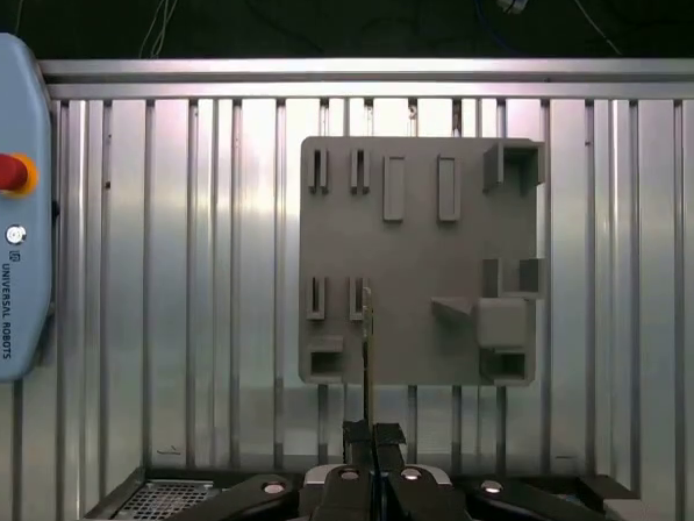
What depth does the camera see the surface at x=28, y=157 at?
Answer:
38.2 cm
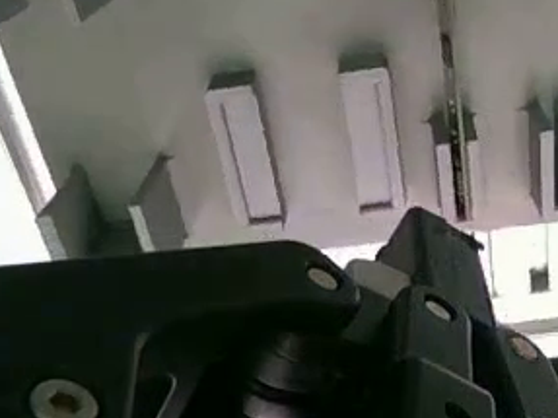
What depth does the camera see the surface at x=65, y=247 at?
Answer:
28.7 cm
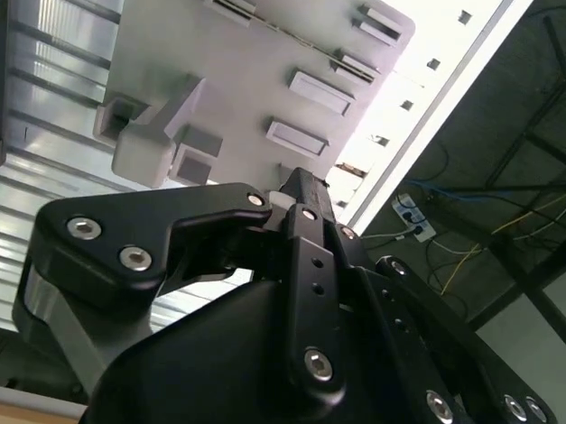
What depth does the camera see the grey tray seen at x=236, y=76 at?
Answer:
30.4 cm
